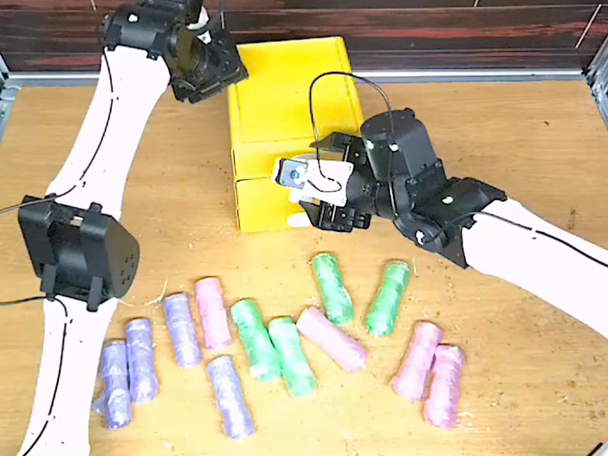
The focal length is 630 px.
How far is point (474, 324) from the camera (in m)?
0.924
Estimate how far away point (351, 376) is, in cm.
86.5
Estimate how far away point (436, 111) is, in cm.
118.5
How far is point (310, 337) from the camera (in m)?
0.889
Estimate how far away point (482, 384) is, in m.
0.867
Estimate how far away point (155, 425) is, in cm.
84.4
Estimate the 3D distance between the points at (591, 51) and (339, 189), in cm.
78.1
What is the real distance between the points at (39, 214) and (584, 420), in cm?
74.2
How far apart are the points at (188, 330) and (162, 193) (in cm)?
26.1
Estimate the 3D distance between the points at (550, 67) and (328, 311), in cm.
74.7
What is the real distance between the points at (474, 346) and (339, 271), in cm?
21.7
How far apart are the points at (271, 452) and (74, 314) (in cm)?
35.0
